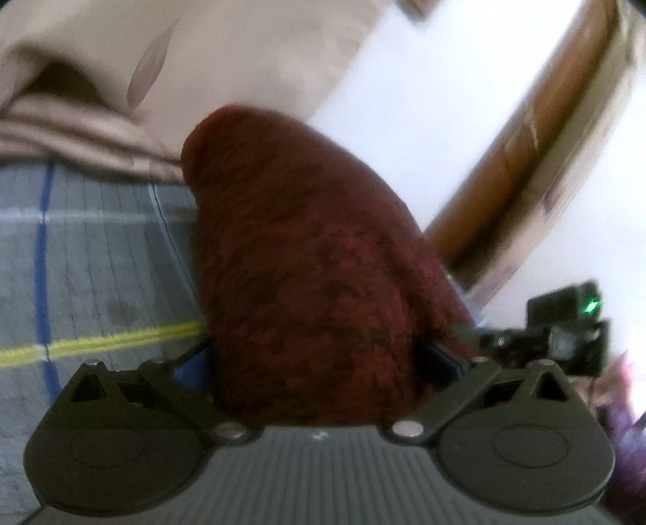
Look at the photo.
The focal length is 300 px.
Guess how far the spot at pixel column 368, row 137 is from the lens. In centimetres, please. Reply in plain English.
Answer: Approximately 48.3cm.
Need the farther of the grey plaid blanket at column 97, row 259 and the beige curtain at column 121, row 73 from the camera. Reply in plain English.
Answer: My answer is the beige curtain.
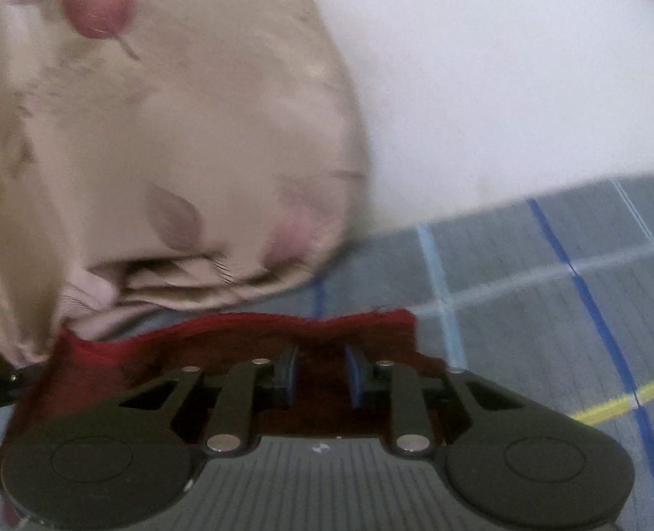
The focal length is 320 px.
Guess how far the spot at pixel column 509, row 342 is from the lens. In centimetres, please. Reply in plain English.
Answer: Approximately 17.6cm.
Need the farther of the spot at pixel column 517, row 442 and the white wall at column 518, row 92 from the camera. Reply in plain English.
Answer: My answer is the white wall at column 518, row 92.
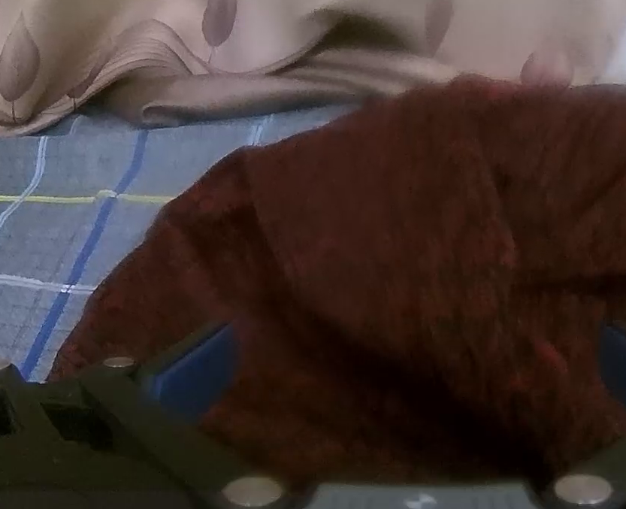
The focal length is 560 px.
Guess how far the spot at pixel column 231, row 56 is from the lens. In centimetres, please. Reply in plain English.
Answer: Approximately 57.2cm.
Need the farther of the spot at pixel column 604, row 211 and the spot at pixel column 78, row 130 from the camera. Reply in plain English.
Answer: My answer is the spot at pixel column 78, row 130.
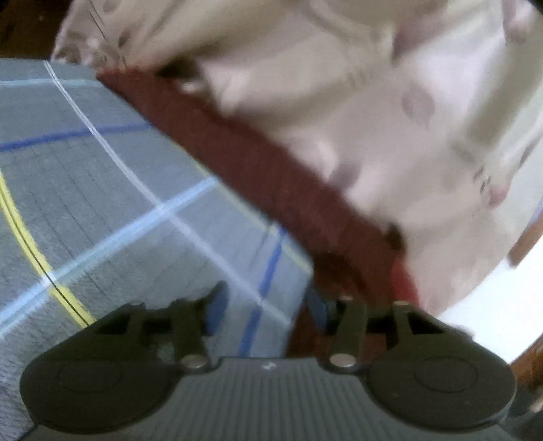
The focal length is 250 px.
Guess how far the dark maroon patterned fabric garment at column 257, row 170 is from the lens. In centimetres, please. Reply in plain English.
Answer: Approximately 32.7cm.
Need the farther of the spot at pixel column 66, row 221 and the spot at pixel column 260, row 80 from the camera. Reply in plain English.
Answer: My answer is the spot at pixel column 260, row 80.
